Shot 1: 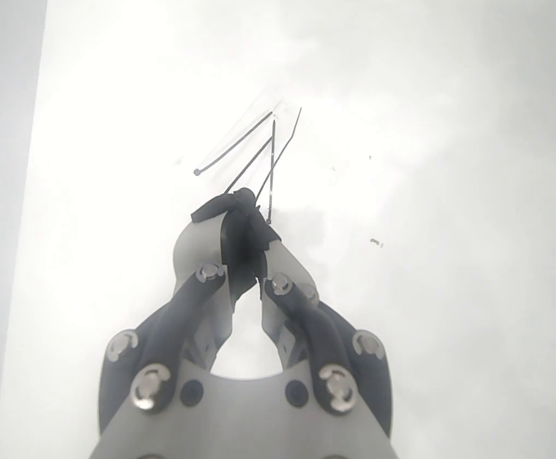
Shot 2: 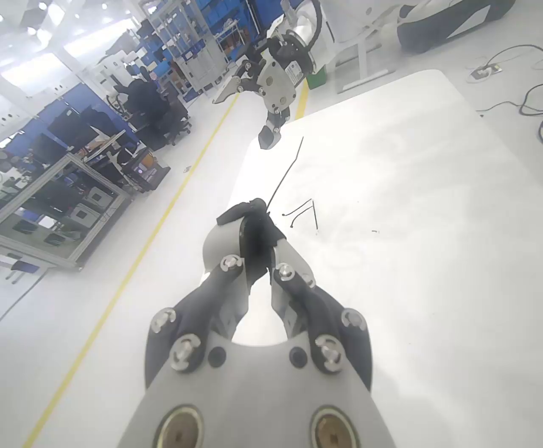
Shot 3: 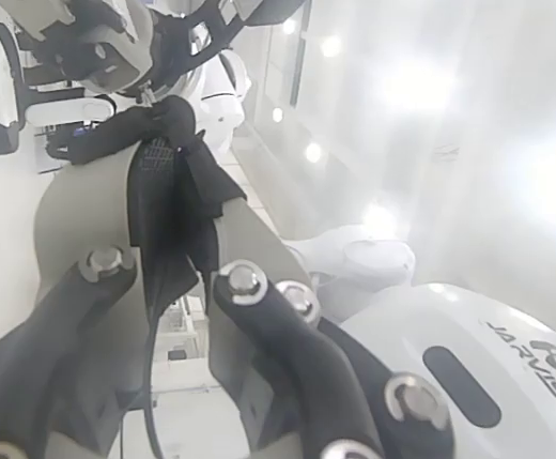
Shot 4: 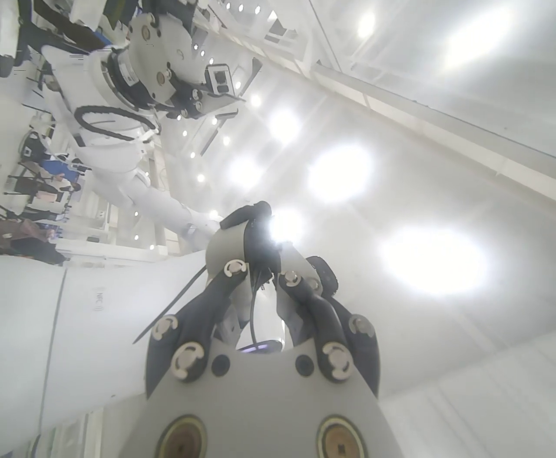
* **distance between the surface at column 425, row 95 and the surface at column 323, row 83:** 228.0 centimetres
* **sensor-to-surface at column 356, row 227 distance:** 461.1 centimetres
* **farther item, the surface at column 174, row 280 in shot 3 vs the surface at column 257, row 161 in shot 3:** the surface at column 257, row 161 in shot 3
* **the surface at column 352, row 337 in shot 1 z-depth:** 8.1 centimetres
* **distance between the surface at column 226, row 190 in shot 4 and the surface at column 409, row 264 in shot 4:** 504.8 centimetres
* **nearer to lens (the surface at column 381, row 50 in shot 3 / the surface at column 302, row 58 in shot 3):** the surface at column 381, row 50 in shot 3
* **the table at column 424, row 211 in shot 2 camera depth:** 31.9 centimetres
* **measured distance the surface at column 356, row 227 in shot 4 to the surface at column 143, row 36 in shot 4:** 496.3 centimetres
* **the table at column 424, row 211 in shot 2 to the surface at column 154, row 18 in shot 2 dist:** 603.2 centimetres
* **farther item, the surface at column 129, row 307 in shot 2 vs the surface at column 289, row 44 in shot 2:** the surface at column 129, row 307 in shot 2
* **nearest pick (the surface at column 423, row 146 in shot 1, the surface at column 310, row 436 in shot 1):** the surface at column 310, row 436 in shot 1
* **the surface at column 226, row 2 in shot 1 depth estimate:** 22.8 centimetres
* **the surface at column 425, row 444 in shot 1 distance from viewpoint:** 24.8 centimetres
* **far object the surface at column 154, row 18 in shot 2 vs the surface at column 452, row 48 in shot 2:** the surface at column 154, row 18 in shot 2
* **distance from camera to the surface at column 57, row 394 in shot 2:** 141.8 centimetres
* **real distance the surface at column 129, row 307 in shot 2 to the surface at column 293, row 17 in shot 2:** 201.4 centimetres
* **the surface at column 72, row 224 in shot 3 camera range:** 10.7 centimetres
